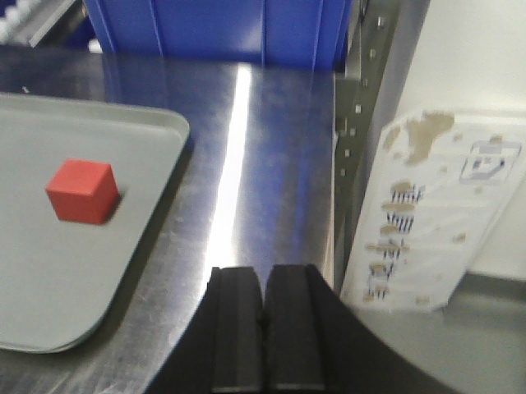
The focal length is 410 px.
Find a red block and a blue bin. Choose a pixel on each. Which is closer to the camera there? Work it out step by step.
Red block: pixel (83, 193), depth ≈ 27.8 cm
Blue bin: pixel (297, 33), depth ≈ 45.6 cm
Comparison: 27.8 < 45.6
Closer: red block
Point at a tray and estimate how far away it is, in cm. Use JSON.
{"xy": [62, 268], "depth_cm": 27.8}
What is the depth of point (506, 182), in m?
0.841
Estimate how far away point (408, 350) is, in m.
1.135
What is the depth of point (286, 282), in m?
0.103
